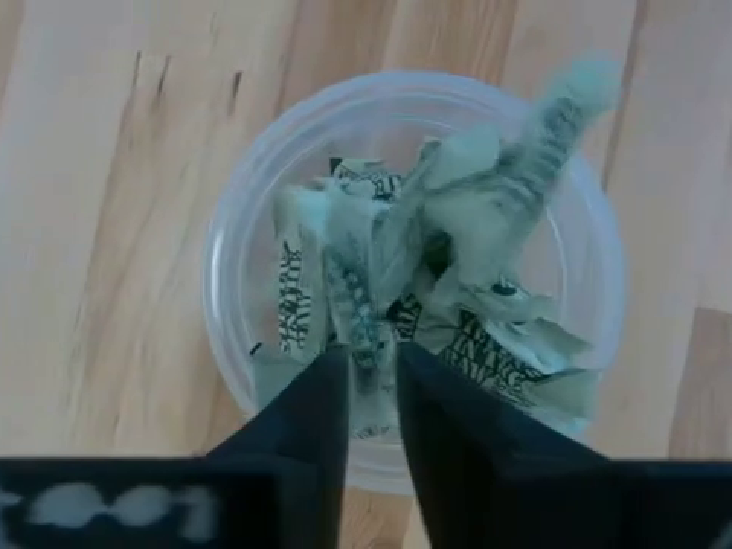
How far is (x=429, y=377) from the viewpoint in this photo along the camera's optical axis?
87mm

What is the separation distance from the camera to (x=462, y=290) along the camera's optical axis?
121mm

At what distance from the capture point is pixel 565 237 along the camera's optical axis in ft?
0.44

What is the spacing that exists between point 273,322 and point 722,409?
6.67 inches

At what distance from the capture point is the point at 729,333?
0.19 m

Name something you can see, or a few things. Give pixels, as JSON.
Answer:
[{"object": "clear plastic cup", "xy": [237, 199]}]

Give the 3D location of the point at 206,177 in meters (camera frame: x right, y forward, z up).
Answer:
(-0.057, 0.174, 0.035)

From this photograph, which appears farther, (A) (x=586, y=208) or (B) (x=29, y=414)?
(B) (x=29, y=414)

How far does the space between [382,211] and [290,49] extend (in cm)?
9.1

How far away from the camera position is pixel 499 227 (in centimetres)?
11.4

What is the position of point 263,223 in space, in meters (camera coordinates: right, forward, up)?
(-0.027, 0.129, 0.013)

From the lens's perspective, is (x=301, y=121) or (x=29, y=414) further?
(x=29, y=414)

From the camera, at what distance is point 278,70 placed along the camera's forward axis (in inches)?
6.99

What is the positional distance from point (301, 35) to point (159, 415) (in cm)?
14.6

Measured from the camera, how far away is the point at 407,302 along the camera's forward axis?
0.412 feet

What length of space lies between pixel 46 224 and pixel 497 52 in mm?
175

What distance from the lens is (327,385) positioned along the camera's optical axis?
0.08m

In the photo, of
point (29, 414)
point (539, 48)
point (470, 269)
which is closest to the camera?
point (470, 269)
